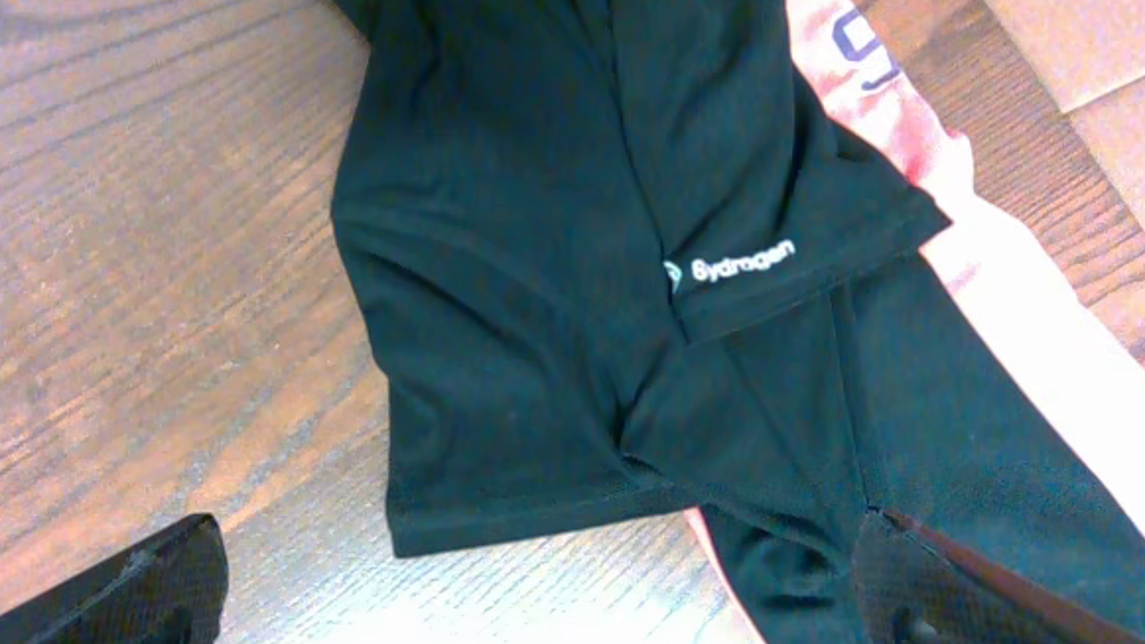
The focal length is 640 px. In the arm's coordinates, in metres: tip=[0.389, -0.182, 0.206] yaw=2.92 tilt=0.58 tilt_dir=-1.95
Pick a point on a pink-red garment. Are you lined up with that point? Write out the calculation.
Pink-red garment: pixel (1098, 398)
Going straight down, the gripper lands at: (491, 467)
Offset right in the image: about 0.319 m
Offset up in the image: about 0.033 m
Image right, in the arm's axes = (cos(yaw), sin(yaw)) = (cos(2.92), sin(2.92)) = (-0.976, 0.220)
Image up, in the arm's axes = (-sin(yaw), cos(yaw)) = (-0.220, -0.976)
Move = offset right * image right + offset up * image up = 0.319 * (-0.976, 0.220) + 0.033 * (-0.220, -0.976) = (-0.319, 0.038) m
Goal = tip + move = (0.389, -0.182) + (-0.319, 0.038) = (0.070, -0.144) m
Length of the move = sqrt((-0.319)^2 + 0.038^2) = 0.321 m
Lined up (within 0.02 m)? 0.321 >= 0.02, so no
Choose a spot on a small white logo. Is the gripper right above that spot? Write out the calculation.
Small white logo: pixel (708, 272)
Going straight down, the gripper lands at: (491, 467)
Offset right in the image: about 0.101 m
Offset up in the image: about 0.090 m
Image right, in the arm's axes = (cos(yaw), sin(yaw)) = (cos(2.92), sin(2.92)) = (-0.976, 0.220)
Image up, in the arm's axes = (-sin(yaw), cos(yaw)) = (-0.220, -0.976)
Move = offset right * image right + offset up * image up = 0.101 * (-0.976, 0.220) + 0.090 * (-0.220, -0.976) = (-0.118, -0.066) m
Goal = tip + move = (0.389, -0.182) + (-0.118, -0.066) = (0.271, -0.248) m
Length of the move = sqrt((-0.118)^2 + (-0.066)^2) = 0.135 m
Lined up (within 0.02 m)? 0.135 >= 0.02, so no
